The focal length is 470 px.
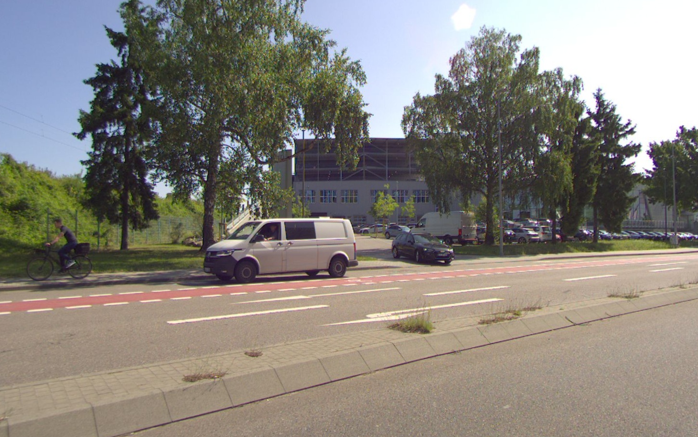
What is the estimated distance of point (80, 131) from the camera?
2556cm

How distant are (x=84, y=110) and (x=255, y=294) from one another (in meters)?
18.4

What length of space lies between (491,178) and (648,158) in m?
44.0

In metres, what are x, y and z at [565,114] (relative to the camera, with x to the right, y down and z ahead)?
(15.54, -7.24, 35.67)

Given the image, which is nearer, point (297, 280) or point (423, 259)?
point (297, 280)

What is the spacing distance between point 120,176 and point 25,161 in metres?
18.8

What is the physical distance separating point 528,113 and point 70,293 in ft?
93.9

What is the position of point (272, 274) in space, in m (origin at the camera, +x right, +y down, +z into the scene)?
(-2.62, 1.81, 15.90)

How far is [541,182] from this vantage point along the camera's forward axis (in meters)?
32.4

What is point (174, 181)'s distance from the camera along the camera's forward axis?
25.4 metres

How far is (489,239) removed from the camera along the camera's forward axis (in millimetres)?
36452

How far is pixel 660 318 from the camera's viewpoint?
25.5 feet

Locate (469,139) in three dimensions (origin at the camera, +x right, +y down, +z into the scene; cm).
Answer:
(821, -518, 3337)

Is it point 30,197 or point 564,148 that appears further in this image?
point 564,148

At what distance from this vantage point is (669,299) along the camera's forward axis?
9704 mm

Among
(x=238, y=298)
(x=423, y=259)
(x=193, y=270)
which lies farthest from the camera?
(x=423, y=259)

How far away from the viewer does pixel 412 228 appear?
40.1 m

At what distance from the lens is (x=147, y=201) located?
24.4 metres

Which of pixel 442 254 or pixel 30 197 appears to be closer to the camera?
pixel 442 254

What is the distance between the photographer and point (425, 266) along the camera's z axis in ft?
62.4

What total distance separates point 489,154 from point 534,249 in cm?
682

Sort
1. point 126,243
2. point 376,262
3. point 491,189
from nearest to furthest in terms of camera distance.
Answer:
point 376,262
point 126,243
point 491,189

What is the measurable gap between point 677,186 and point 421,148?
42622 millimetres
